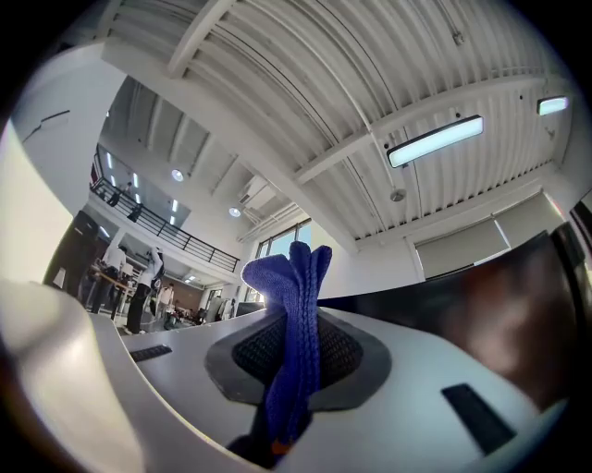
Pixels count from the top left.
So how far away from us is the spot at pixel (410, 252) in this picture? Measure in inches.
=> I'd estimate 85.3 in.
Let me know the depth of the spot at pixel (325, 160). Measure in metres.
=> The depth is 1.390 m.
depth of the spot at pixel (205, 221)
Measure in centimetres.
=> The camera is 586.9 cm from the spot at pixel (205, 221).
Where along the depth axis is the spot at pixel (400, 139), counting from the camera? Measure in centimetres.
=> Looks like 120.7 cm.
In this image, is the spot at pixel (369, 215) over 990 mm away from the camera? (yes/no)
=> Yes.
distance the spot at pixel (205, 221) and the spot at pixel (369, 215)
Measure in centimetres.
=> About 673.2 cm, straight-line.
